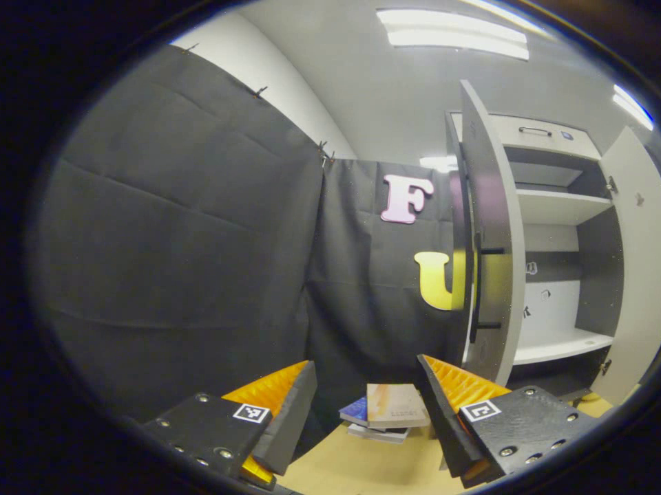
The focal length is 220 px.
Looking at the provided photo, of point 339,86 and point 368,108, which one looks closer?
point 339,86

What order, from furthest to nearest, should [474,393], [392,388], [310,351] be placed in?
[310,351], [392,388], [474,393]

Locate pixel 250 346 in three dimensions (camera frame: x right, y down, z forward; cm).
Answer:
(-29.6, 39.3, 67.2)

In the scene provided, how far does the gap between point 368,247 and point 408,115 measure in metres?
1.995

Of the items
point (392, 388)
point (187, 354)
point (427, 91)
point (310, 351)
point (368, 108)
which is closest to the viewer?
point (187, 354)

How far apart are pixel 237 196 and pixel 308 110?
1.549m

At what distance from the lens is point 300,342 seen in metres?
0.892

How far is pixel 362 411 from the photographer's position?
1.640ft

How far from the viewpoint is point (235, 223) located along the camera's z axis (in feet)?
2.289

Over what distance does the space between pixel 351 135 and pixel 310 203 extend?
196.7 cm

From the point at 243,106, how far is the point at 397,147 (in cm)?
240.3

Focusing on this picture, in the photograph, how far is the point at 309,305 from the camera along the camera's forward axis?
3.128 feet

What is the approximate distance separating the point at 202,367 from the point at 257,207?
0.661 m

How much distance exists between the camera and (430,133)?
6.937 ft

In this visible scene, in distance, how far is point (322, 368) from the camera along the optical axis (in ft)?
2.852

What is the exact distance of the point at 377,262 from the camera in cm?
99.8

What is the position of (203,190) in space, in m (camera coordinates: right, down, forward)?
(-0.400, -0.198, 0.584)

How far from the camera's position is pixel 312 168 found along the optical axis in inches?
45.45

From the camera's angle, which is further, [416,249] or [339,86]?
[339,86]

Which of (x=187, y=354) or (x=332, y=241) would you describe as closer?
(x=187, y=354)

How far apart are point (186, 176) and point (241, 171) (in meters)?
0.240

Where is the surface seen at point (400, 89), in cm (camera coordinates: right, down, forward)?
(61.0, -178.3, 155.1)

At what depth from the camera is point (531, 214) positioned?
1.527ft
